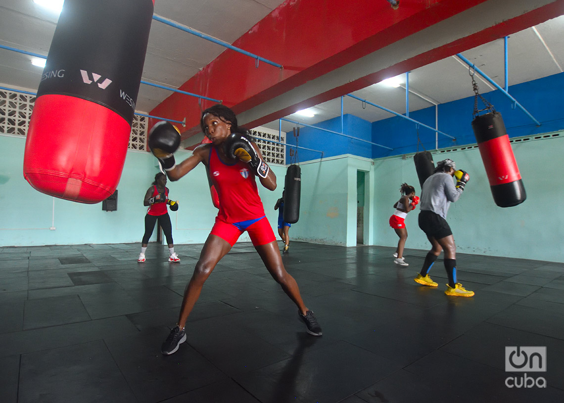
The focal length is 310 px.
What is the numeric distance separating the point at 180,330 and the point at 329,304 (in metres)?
1.51

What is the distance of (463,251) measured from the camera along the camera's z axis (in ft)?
25.5

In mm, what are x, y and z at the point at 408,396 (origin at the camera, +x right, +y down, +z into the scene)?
(585, 898, 1408)

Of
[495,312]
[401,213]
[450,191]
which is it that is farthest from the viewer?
[401,213]

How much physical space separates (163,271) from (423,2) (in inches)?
178

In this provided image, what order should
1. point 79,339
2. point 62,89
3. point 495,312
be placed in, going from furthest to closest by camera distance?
point 495,312 → point 79,339 → point 62,89

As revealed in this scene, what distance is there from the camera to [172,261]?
5.43 meters

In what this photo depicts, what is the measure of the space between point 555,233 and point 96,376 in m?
8.34

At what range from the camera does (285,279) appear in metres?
2.13

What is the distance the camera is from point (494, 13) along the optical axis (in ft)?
9.25

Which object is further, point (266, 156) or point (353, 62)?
point (266, 156)

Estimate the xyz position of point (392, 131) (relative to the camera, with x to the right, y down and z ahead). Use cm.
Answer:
(338, -214, 938)

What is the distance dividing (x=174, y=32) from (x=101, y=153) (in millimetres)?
4625

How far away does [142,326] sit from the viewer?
2.28 meters

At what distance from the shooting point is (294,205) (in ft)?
19.9

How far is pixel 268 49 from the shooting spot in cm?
449

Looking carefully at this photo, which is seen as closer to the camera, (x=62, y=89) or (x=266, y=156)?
(x=62, y=89)

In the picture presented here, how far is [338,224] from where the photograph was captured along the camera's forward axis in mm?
9383

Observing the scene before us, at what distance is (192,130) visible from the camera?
6.77m

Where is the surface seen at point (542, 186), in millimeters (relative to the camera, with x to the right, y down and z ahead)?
(5657, -322, 6625)

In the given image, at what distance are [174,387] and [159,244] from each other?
25.7 ft

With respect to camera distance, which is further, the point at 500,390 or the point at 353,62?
the point at 353,62

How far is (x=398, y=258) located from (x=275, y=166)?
6077 mm
